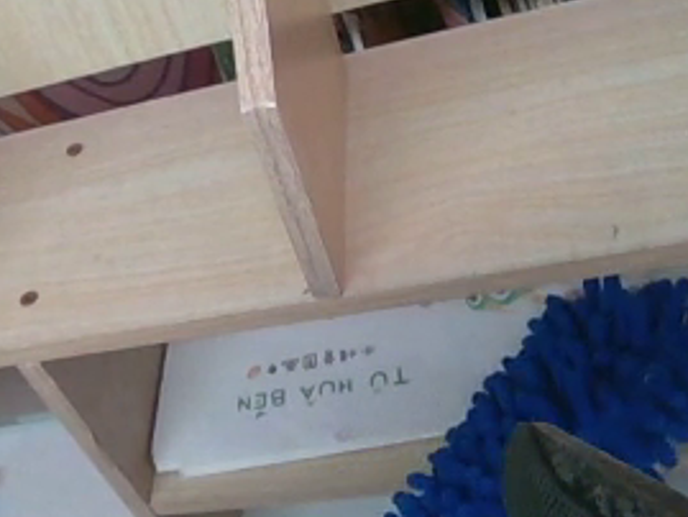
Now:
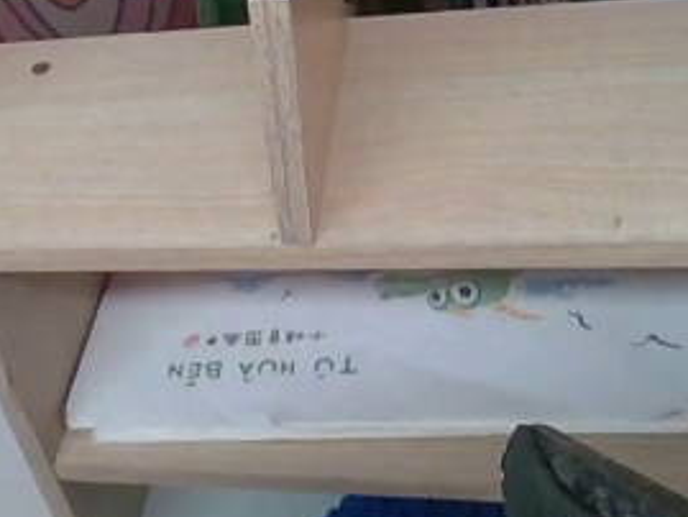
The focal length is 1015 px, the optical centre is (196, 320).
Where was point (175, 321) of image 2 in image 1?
[236, 355]
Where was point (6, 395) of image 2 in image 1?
[96, 455]
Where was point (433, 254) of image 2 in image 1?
[451, 287]
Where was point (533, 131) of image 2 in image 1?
[529, 150]
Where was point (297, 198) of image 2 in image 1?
[320, 260]
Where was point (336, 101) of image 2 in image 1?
[345, 145]
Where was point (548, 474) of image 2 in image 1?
on the gripper
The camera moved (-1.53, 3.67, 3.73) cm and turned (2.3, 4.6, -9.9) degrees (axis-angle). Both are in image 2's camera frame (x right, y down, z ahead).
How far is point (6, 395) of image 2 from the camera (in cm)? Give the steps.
Match in image 1: (96, 455)
Lens distortion: small
With the camera's turn undone = (96, 455) rotated by (-2.3, -4.6, 9.9) degrees = (-13, 472)
Shift in y = 472 - 395 = 77 px
Pixels from centre = 472 - 320 = 152 px
Depth = (focal length * move down - pixels from centre * move ahead) / shift = (1015 * 3.67 - 152 * 3.73) / 77 = (3725.05 - 566.96) / 77 = 3158.09 / 77 = 41.0 cm
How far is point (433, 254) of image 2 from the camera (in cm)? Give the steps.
Match in image 1: (451, 287)
Lens distortion: small
With the camera's turn undone = (451, 287) rotated by (-2.3, -4.6, 9.9) degrees = (365, 364)
Shift in y = 364 - 254 = 110 px
Pixels from centre = 364 - 320 = 44 px
Depth = (focal length * move down - pixels from centre * move ahead) / shift = (1015 * 3.67 - 44 * 3.73) / 110 = (3725.05 - 164.12) / 110 = 3560.93 / 110 = 32.4 cm
